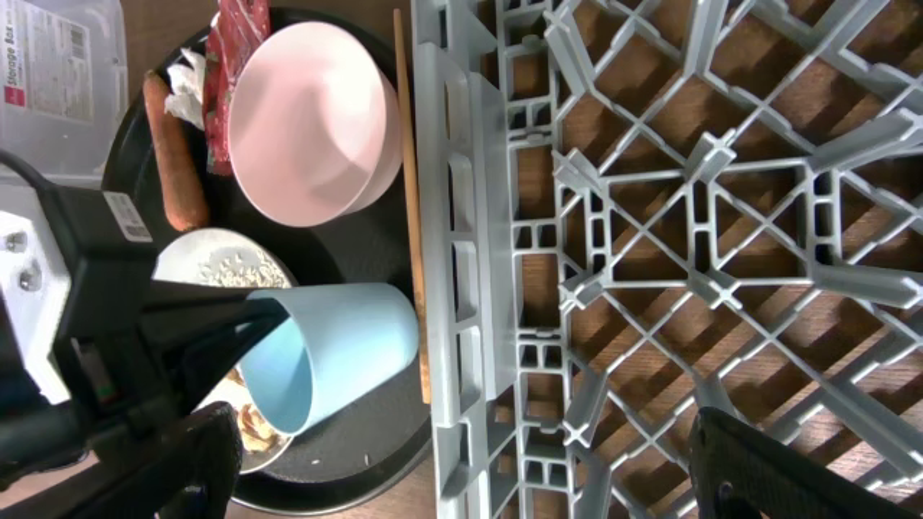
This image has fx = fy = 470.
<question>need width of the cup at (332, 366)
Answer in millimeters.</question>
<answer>67 mm</answer>
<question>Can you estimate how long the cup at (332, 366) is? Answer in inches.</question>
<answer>3.9 in</answer>
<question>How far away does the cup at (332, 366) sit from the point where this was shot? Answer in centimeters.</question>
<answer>22.9 cm</answer>
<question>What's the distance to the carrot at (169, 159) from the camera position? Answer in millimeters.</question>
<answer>357 mm</answer>
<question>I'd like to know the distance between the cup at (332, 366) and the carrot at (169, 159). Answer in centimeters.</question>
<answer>24.3 cm</answer>
